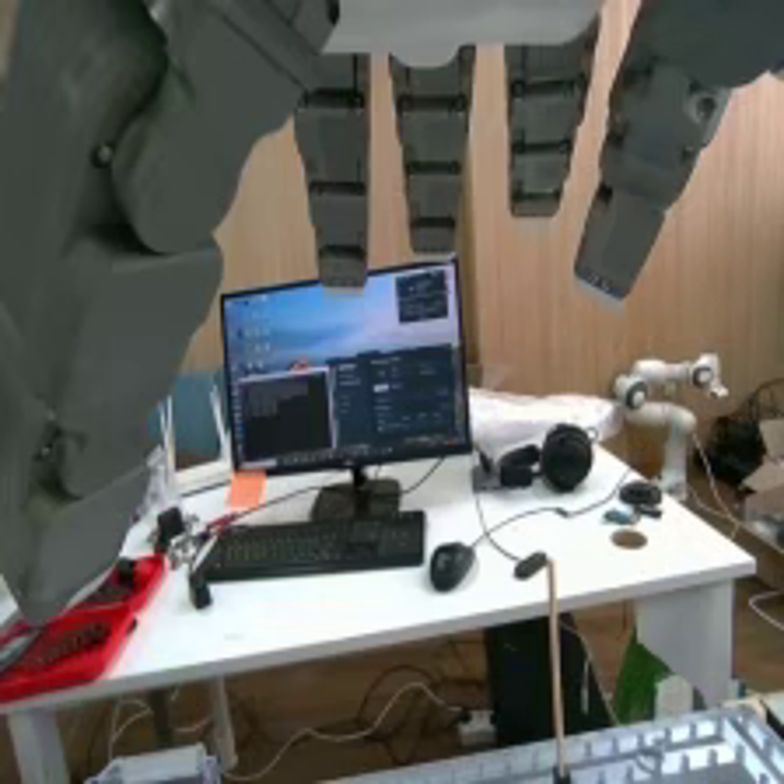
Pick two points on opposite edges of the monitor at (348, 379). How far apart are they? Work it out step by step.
Actual size ~ 53.5 cm
Edge pixels: (230, 391), (463, 368)
Apparent size = sqrt((463 - 230)**2 + (391 - 368)**2) = 234 px
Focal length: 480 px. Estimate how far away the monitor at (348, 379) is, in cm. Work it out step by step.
Depth = focal length * actual size / apparent size = 480 * 53.5 / 234 = 109.7 cm
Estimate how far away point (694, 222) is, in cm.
275.5
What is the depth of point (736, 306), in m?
2.85
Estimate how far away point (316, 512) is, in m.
1.08
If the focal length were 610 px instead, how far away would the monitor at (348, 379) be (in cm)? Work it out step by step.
Depth = focal length * actual size / apparent size = 610 * 53.5 / 234 = 139.5 cm
